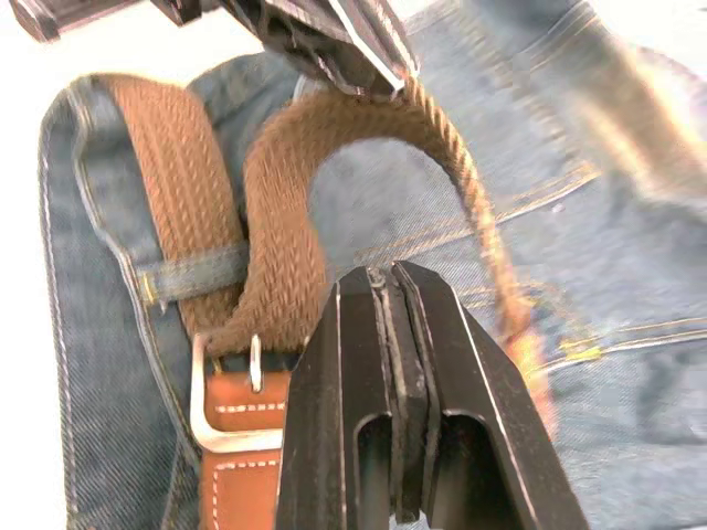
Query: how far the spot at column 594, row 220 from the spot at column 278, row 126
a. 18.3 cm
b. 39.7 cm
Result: a.
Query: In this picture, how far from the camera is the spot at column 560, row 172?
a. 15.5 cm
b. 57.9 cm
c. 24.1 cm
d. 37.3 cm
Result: c.
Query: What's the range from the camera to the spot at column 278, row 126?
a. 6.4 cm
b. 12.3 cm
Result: b.
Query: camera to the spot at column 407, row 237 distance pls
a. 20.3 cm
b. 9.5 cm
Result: a.
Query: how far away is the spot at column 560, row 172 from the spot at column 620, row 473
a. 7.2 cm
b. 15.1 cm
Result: b.
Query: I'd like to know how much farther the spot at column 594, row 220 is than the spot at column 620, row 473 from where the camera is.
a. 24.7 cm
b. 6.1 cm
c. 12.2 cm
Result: b.
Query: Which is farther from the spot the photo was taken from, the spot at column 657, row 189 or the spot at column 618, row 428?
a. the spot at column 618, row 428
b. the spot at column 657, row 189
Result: b.
